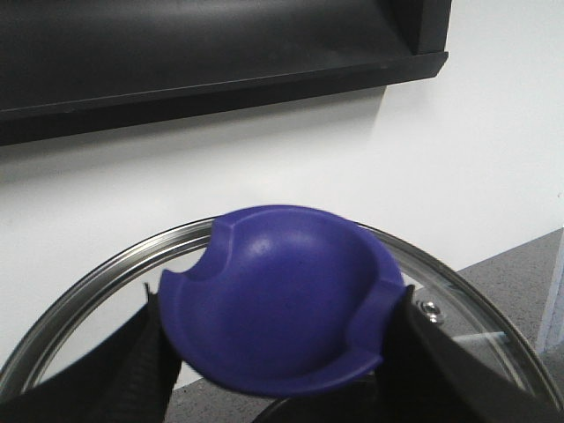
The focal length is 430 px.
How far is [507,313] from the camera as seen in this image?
21.57 inches

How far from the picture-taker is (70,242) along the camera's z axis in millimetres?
365

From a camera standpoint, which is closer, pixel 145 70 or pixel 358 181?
pixel 145 70

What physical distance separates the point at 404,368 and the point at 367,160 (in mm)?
407

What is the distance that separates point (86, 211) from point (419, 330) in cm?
32.8

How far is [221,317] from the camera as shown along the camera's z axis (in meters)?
0.107

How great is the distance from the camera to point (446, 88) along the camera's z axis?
50.8 cm

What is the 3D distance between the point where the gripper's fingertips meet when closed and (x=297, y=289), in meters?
0.009

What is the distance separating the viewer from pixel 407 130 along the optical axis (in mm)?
505

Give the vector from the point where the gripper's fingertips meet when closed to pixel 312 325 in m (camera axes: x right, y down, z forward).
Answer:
(0.008, 0.000, -0.006)

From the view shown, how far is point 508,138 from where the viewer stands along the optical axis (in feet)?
1.940

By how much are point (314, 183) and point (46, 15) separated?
28.3 cm

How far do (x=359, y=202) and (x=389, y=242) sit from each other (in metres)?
0.324

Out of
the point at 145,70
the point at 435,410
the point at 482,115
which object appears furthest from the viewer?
the point at 482,115

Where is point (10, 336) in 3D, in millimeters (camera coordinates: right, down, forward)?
(-229, 120, 369)

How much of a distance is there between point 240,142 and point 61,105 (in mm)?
173

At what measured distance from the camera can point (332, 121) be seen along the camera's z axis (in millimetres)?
454

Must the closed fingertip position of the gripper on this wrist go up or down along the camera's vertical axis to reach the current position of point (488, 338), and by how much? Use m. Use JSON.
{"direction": "down", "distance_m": 0.020}

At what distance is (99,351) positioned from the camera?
86mm

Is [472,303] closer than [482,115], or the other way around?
[472,303]

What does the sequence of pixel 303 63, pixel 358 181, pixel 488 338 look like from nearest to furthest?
pixel 488 338 < pixel 303 63 < pixel 358 181

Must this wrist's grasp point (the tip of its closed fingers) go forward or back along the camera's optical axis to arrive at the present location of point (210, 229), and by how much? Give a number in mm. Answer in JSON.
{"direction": "forward", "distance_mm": 72}

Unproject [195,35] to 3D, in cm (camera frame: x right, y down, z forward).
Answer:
(-6.4, -11.5, 31.8)

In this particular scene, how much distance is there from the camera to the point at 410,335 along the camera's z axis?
100mm

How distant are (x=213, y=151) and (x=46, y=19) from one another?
166mm

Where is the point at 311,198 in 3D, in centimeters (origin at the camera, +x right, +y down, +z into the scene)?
(3.2, 0.5, 47.3)

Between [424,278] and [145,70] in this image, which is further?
[145,70]
